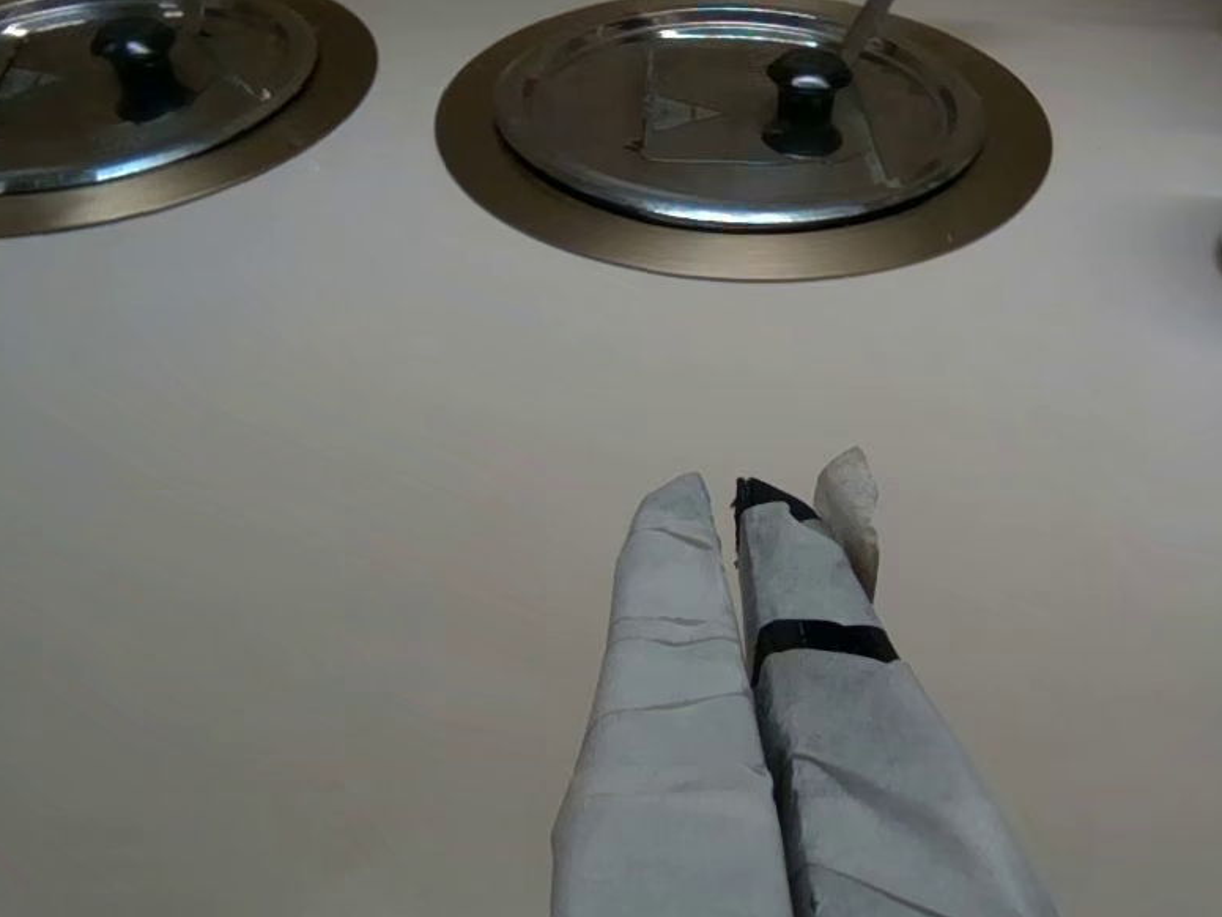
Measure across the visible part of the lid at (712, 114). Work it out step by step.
Real size ≈ 23.8 cm
Edge pixels: (494, 109), (981, 122)
Size in the image = √((981 - 494)² + (122 - 109)²) = 487 px
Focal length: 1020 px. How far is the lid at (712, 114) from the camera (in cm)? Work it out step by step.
Depth = focal length · real size / size in the image = 1020 · 23.8 / 487 = 49.8 cm
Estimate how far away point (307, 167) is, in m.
0.469
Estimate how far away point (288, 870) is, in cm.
24.9
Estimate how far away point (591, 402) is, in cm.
36.0
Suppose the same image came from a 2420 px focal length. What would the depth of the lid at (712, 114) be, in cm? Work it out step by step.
Depth = focal length · real size / size in the image = 2420 · 23.8 / 487 = 118.3 cm
